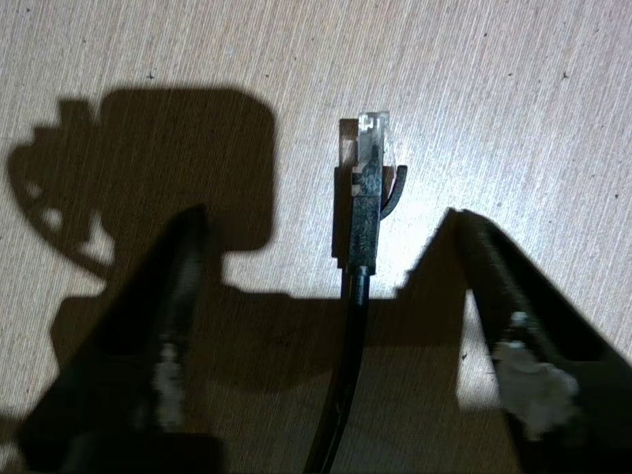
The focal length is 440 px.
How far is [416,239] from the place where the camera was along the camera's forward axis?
0.137 meters

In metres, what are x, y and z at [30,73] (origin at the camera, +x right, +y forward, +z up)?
(-0.086, 0.128, 0.049)

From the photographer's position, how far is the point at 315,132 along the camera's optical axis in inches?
5.23

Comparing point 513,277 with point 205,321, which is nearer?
point 513,277

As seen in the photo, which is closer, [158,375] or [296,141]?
[158,375]

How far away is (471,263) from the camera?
0.113 m

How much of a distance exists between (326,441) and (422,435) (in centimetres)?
3.2

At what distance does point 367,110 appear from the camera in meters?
0.133

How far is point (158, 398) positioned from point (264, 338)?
66mm

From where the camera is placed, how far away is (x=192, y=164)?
132mm

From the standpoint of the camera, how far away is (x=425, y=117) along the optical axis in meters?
0.133

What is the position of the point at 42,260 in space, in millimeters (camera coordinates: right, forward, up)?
(-86, 134, -7)

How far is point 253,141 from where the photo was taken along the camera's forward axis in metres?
0.132

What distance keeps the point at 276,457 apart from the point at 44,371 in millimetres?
81

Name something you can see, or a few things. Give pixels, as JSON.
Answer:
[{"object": "ethernet cable", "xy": [361, 219]}]

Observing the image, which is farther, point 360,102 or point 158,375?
point 360,102

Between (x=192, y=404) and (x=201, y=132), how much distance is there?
0.283ft

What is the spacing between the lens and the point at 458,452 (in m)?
0.143
